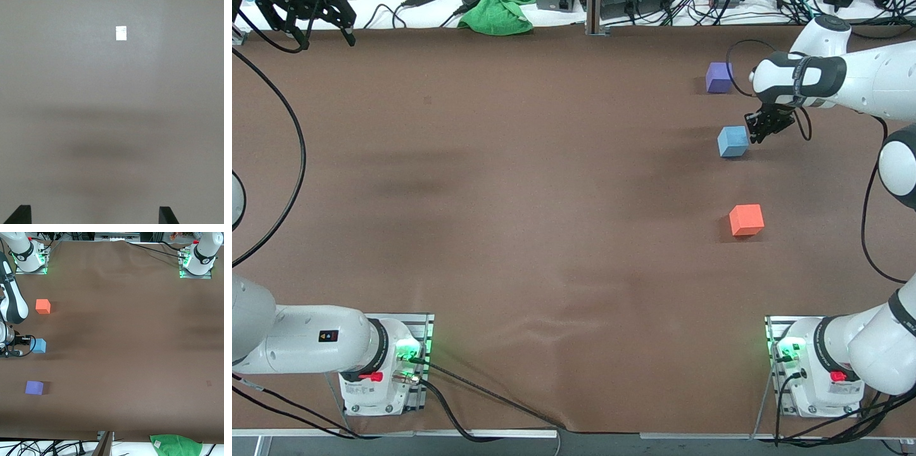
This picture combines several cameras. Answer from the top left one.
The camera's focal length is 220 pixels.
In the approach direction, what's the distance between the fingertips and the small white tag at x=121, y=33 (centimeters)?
35.0 centimeters
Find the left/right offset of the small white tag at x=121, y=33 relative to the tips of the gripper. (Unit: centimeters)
right 3.8 centimeters
